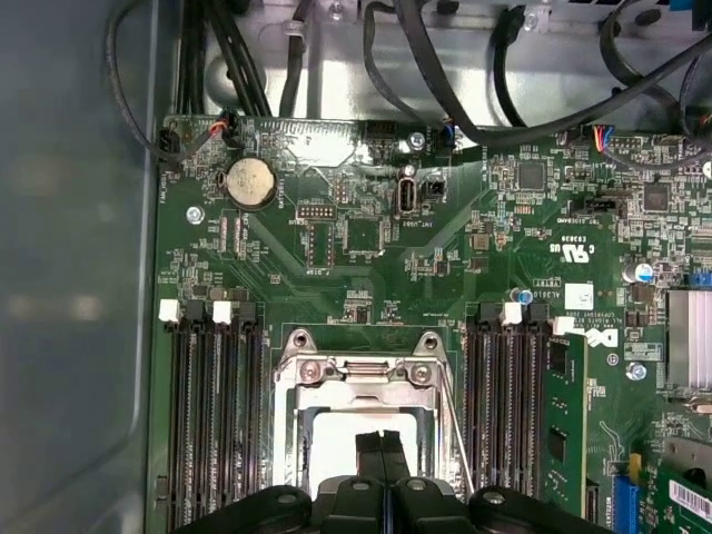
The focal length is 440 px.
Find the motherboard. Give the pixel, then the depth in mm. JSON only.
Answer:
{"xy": [366, 256], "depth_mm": 191}

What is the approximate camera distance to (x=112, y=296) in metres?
0.159

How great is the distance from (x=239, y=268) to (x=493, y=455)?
135mm

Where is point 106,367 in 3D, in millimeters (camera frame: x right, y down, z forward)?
(-88, 34, 155)

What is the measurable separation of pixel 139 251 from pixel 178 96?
7.6 centimetres

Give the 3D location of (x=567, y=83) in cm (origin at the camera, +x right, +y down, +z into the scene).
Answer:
(10.3, -9.1, 21.1)

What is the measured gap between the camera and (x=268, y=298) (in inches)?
7.43

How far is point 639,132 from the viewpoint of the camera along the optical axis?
0.653ft

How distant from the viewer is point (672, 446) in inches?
6.69

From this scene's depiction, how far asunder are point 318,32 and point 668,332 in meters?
0.211

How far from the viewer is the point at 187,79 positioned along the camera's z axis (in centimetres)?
20.5

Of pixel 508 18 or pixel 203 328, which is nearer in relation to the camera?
pixel 203 328

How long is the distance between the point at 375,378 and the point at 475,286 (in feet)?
0.193

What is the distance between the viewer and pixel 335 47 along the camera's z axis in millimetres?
208

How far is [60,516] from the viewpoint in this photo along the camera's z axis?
13.0cm

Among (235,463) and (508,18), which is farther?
(508,18)

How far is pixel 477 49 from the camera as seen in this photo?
21.0 centimetres
